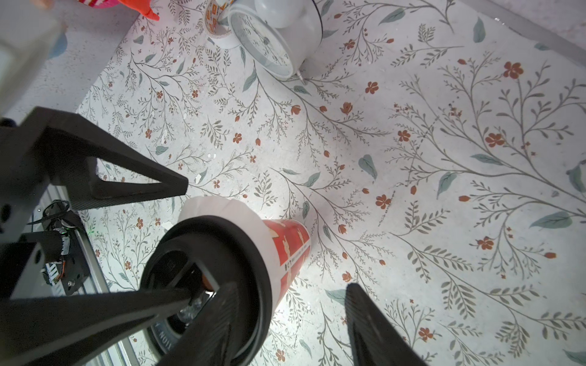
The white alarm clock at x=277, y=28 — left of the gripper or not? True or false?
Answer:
True.
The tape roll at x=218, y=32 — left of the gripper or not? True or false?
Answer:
True.
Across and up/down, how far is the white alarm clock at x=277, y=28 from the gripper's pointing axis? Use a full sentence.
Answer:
The gripper should go 16 mm to the left and 124 mm up.
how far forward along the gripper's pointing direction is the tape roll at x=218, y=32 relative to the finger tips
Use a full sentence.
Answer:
The along-axis distance from the fingertips to the tape roll at x=218, y=32 works out to 375 mm.
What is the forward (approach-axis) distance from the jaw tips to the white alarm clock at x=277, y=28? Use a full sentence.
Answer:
The forward distance from the fingertips along the tool axis to the white alarm clock at x=277, y=28 is 197 mm.
